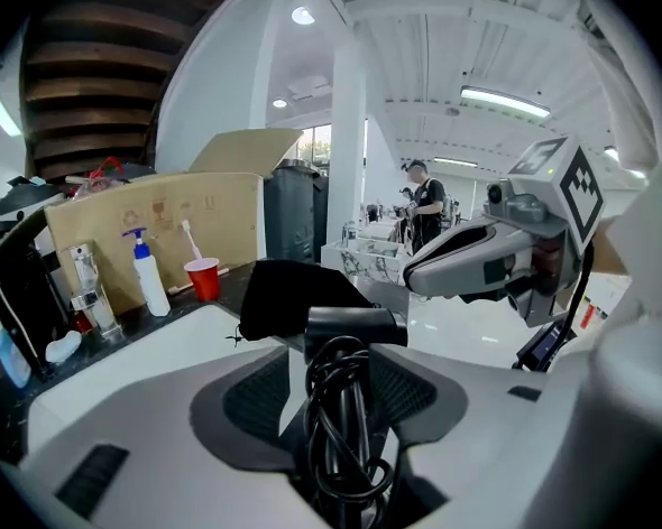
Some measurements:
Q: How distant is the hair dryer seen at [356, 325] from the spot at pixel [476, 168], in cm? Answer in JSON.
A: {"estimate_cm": 623.1}
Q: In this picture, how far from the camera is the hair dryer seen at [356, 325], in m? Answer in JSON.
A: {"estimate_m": 0.176}
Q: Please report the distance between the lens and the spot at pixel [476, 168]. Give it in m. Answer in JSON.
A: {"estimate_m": 3.697}
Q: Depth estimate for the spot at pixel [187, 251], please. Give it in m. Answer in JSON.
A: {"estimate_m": 0.335}
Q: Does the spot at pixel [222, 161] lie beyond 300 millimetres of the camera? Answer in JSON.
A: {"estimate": true}
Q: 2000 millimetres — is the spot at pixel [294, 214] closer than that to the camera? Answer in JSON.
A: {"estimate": true}
